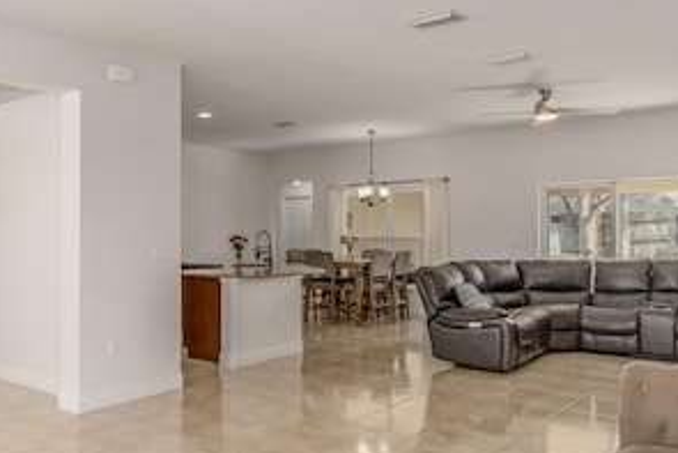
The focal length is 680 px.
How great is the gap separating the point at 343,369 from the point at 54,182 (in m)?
3.32

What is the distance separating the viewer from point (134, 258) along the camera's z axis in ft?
17.4

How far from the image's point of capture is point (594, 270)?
29.8 ft

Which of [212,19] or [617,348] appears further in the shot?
[617,348]

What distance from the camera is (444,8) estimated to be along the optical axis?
15.0ft

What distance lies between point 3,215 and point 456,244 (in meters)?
6.90

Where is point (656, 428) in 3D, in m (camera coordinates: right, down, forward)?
(1.39, 0.91, 3.41)

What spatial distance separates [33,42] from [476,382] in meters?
4.74

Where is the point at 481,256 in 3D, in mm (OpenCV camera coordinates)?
(1996, 434, 10560)

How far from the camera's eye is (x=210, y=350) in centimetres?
676

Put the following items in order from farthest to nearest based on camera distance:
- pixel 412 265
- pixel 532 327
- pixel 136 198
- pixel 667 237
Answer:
1. pixel 412 265
2. pixel 667 237
3. pixel 532 327
4. pixel 136 198

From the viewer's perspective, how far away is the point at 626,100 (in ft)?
26.6

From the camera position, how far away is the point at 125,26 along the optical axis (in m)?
4.58

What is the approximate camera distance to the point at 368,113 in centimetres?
852

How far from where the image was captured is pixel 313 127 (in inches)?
375

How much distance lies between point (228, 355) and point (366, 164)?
5.59m

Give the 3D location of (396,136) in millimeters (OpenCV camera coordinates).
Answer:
(809, -1393, 10856)

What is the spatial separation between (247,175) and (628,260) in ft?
20.1

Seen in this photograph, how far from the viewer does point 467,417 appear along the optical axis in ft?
17.3

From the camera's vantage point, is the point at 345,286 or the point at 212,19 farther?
the point at 345,286

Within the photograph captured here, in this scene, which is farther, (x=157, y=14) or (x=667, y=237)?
(x=667, y=237)

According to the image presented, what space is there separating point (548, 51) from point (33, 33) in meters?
3.99

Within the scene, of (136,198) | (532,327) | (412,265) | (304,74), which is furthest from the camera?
(412,265)
